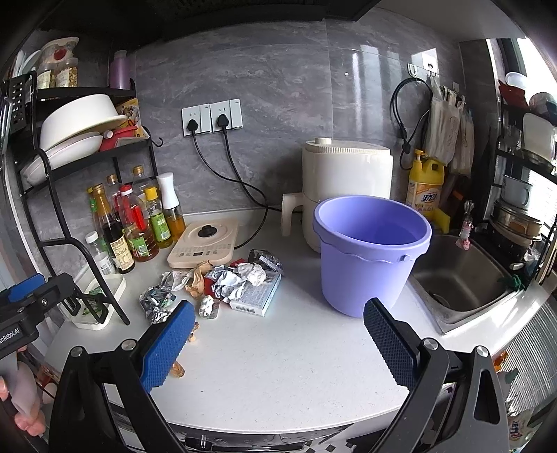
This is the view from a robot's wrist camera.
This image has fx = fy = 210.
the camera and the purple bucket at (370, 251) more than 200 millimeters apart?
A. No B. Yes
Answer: B
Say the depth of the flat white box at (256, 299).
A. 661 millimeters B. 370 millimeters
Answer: B
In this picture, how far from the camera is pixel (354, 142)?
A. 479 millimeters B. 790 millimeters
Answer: A
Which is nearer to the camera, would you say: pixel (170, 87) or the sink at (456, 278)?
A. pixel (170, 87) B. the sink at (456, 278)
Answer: A
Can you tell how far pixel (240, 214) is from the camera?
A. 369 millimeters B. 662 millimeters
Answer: B
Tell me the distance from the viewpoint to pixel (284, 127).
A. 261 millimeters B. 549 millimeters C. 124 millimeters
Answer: B
